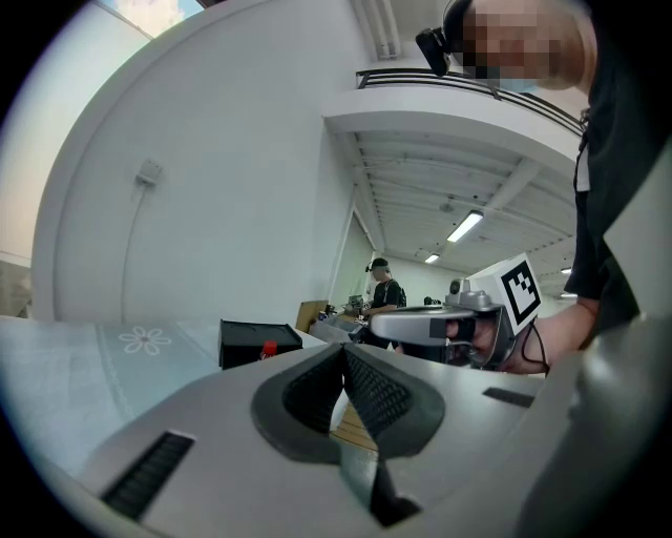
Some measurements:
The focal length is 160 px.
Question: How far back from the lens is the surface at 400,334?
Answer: around 0.141 m

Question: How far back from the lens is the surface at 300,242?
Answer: around 1.325 m

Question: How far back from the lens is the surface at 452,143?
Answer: around 1.183 m

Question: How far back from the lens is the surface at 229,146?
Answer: around 0.570 m

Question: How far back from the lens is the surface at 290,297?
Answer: around 1.345 m

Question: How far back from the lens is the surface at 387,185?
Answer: around 2.306 m

